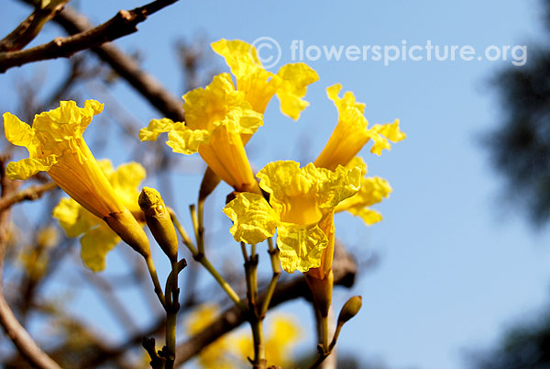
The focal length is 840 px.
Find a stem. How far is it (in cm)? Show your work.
Location: (204, 259)
Edge pixels: (172, 211), (243, 309)
Size in pixels = √((243 - 172)² + (309 - 211)²) = 121 px
Real size ≈ 4.4 cm
Depth = focal length · real size / size in pixels = 840 · 4.4 / 121 = 30.5 cm
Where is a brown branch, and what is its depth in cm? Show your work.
Location: (278, 298)
Edge pixels: (177, 352), (353, 260)
Size in pixels = √((353 - 177)² + (352 - 260)²) = 199 px
Real size ≈ 10.0 cm
Depth = focal length · real size / size in pixels = 840 · 10.0 / 199 = 42.2 cm
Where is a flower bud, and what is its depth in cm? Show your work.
Location: (159, 221)
Edge pixels: (144, 187), (176, 261)
Size in pixels = √((176 - 144)² + (261 - 187)²) = 81 px
Real size ≈ 2.6 cm
Depth = focal length · real size / size in pixels = 840 · 2.6 / 81 = 27.0 cm
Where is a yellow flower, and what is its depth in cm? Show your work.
Location: (294, 212)
Edge pixels: (234, 237), (358, 185)
Size in pixels = √((358 - 234)² + (237 - 185)²) = 134 px
Real size ≈ 4.5 cm
Depth = focal length · real size / size in pixels = 840 · 4.5 / 134 = 28.2 cm
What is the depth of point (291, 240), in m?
0.273
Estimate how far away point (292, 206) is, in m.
0.292
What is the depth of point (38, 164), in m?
0.277
